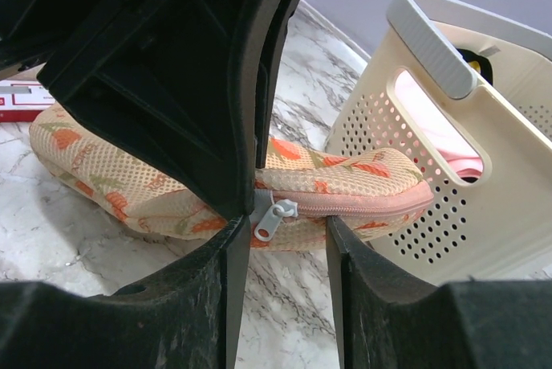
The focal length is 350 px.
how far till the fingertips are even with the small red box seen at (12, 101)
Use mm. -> 152 mm forward.
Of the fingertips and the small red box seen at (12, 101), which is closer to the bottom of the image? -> The fingertips are closer to the bottom edge than the small red box seen at (12, 101).
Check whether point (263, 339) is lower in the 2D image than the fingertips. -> Yes.
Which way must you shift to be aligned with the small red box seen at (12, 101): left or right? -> Left for the small red box seen at (12, 101).
